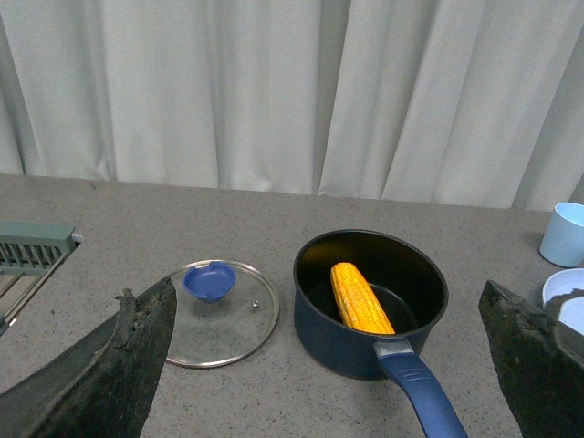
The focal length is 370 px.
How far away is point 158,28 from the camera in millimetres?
562

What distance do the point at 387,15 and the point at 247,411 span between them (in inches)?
22.17

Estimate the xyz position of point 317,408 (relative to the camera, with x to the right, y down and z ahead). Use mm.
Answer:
(25, 183, 361)

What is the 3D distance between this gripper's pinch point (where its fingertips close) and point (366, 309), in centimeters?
30.8

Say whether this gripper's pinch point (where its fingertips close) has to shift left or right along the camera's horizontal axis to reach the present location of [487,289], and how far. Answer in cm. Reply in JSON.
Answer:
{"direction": "right", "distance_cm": 4.2}

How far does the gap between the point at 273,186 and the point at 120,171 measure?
11.83 inches

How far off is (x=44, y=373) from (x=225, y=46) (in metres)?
0.614

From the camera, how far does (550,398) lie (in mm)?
74

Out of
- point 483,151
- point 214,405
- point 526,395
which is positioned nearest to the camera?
point 526,395

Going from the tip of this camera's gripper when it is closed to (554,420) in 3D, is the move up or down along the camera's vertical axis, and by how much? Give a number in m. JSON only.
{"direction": "down", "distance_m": 0.021}

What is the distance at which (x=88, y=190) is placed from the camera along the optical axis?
27.16 inches

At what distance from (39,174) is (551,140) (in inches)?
39.10

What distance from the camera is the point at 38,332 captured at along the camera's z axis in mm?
420

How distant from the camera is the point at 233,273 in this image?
0.440 metres

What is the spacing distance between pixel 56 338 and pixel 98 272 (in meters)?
0.115

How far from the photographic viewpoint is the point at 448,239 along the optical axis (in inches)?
24.66

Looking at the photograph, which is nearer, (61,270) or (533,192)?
(61,270)

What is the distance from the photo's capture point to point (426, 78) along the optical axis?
576mm

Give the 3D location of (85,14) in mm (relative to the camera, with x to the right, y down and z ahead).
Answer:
(-326, -333, 569)

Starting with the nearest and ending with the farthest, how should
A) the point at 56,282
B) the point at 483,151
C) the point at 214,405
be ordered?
1. the point at 214,405
2. the point at 56,282
3. the point at 483,151

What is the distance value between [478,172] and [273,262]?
434 millimetres

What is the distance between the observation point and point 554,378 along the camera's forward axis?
7.3cm

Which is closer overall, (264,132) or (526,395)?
(526,395)

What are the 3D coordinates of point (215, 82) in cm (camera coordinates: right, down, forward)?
(-12.9, -24.3, 61.8)

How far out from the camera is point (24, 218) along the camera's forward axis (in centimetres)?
60.9

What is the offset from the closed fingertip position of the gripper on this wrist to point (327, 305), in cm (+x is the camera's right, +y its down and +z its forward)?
(3.5, 8.5, 36.8)
